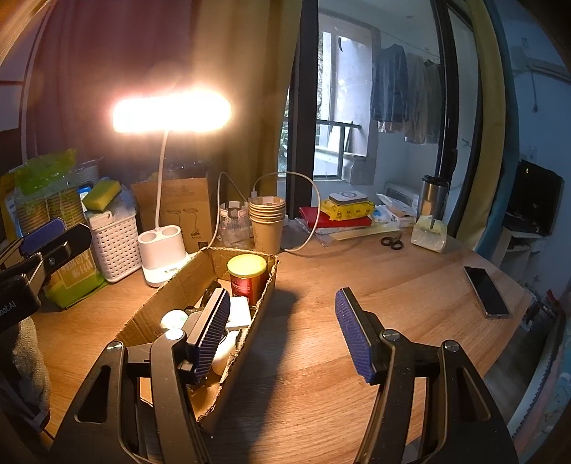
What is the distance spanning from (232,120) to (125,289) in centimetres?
44.2

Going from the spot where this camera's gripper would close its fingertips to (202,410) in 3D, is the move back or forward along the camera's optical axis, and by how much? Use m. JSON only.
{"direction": "forward", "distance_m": 0.037}

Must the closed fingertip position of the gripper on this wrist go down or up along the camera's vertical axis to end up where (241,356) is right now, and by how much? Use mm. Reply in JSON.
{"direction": "down", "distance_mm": 92}

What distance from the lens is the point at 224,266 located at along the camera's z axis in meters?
0.369

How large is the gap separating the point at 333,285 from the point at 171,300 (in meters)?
0.270

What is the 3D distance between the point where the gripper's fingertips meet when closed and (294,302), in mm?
227

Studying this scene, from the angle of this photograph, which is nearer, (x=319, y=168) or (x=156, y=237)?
(x=156, y=237)

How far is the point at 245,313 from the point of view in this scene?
0.908 ft

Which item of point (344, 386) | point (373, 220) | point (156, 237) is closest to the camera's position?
point (344, 386)

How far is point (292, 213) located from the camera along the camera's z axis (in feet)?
2.420

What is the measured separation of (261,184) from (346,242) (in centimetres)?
26.6

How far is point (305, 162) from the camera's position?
677 mm

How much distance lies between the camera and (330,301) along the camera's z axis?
0.343m

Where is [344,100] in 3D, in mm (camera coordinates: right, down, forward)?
(747, -1593, 2211)

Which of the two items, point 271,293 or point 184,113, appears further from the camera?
point 271,293

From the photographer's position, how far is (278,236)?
45.6cm

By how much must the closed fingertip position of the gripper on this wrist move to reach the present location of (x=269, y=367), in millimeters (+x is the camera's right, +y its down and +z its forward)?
(-16, 126, 104)

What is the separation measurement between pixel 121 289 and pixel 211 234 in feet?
0.735

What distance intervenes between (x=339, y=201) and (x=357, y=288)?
0.244 metres

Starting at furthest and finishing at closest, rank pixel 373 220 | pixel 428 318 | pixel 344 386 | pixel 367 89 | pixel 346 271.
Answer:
pixel 367 89, pixel 373 220, pixel 346 271, pixel 428 318, pixel 344 386

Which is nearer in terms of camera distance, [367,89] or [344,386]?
[344,386]

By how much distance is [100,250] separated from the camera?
0.301 metres

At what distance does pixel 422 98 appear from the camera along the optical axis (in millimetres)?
1121

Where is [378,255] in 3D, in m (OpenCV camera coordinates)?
(0.222, 0.049, 0.470)

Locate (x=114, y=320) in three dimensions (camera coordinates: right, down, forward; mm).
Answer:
(-270, 140, 259)

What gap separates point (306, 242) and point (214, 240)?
0.682 ft

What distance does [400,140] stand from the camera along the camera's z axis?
84.64 inches
